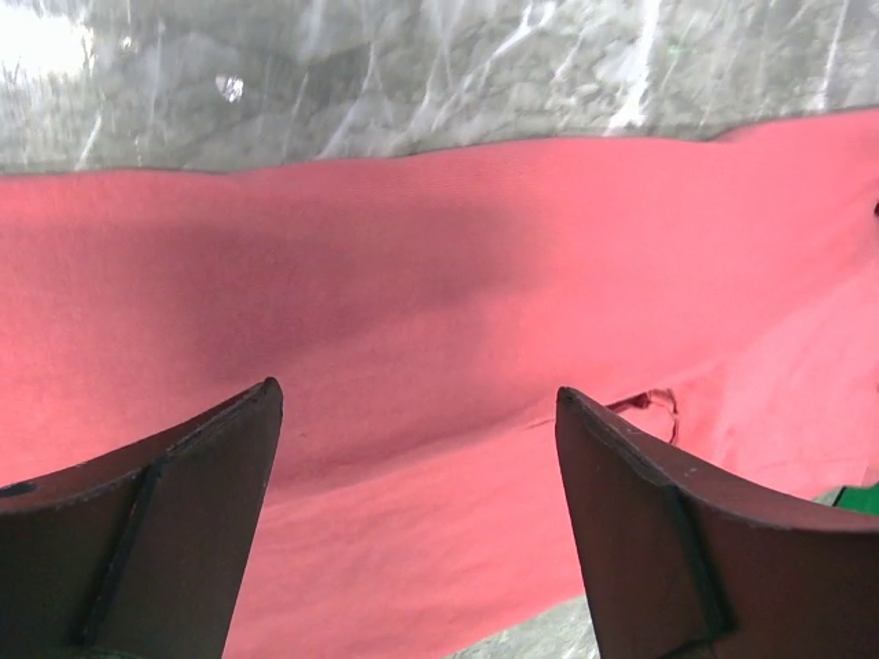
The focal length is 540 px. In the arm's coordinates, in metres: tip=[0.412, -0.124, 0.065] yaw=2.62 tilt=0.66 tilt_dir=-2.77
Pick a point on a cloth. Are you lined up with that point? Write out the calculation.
Cloth: at (419, 295)
Going straight down, the gripper lands at: (360, 334)
Gap right in the image ≈ 0.022 m
Gap up in the image ≈ 0.012 m
Image right, in the arm's axes = (cos(yaw), sin(yaw)) = (cos(2.62), sin(2.62)) = (-0.867, 0.498)
Image up, in the arm's axes = (-sin(yaw), cos(yaw)) = (-0.498, -0.867)
Move = gap right × image right + gap up × image up = 0.022 × (-0.867, 0.498) + 0.012 × (-0.498, -0.867) = (-0.025, 0.001) m
Target = tip + move = (0.412, -0.124) + (-0.025, 0.001) = (0.387, -0.123) m
Distance to move = √((-0.025)² + 0.001²) = 0.025 m
Lined up (within 0.02 m)? 0.025 ≥ 0.02, so no
